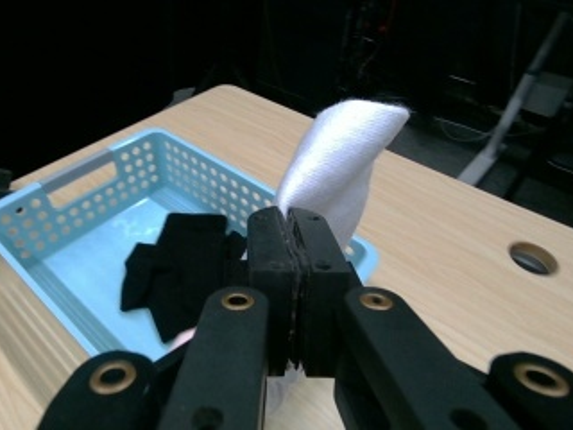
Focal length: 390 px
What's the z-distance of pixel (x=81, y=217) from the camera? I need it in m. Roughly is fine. Depth: 0.40 m.
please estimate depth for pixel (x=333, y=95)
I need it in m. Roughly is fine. The depth is 1.66 m.
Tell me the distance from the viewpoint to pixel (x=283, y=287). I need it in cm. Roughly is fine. 8 cm.
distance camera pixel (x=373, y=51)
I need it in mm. 1956 mm, roughly.
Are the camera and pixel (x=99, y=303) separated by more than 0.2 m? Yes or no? yes
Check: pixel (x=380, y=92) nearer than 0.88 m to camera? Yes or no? no
